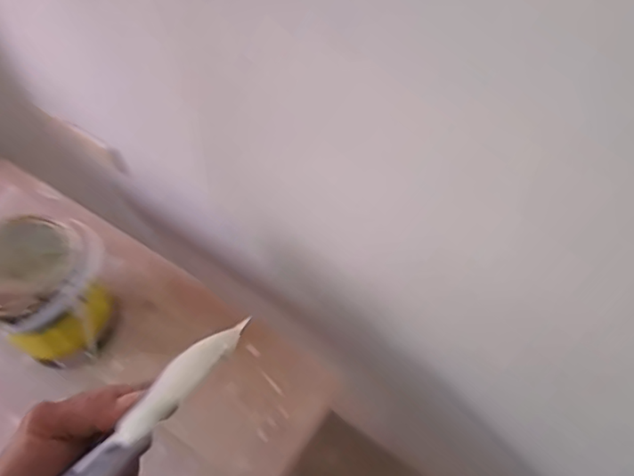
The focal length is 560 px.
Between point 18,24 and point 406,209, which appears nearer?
point 18,24

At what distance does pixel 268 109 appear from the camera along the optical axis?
1598mm

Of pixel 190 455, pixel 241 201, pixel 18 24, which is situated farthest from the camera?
pixel 241 201

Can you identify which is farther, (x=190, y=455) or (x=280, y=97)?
(x=280, y=97)

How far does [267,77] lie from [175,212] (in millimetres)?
528

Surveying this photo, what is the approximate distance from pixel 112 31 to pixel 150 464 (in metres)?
0.98

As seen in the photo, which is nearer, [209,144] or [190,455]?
[190,455]

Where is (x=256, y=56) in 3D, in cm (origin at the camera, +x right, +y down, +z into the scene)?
(-16.0, -48.2, 149.2)

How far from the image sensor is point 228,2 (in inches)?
54.92

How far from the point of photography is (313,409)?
0.85m

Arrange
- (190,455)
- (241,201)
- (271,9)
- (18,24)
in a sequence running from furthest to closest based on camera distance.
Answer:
(241,201), (271,9), (18,24), (190,455)

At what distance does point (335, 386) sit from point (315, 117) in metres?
0.91

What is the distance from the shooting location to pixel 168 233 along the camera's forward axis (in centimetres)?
178.9

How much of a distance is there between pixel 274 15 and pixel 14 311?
1032 mm

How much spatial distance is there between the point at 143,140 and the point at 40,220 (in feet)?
2.40

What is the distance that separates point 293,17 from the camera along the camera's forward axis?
144.1cm

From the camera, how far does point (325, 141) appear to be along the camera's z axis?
163.7 cm

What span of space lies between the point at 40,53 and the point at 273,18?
0.58m

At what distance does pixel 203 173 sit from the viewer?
174.0 centimetres

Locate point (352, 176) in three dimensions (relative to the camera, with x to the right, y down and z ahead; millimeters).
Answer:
(102, -181, 1649)

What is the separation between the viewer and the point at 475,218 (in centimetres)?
128.9

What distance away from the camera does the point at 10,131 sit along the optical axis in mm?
1327

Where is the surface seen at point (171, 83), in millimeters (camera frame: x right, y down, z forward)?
(-386, -410, 1478)
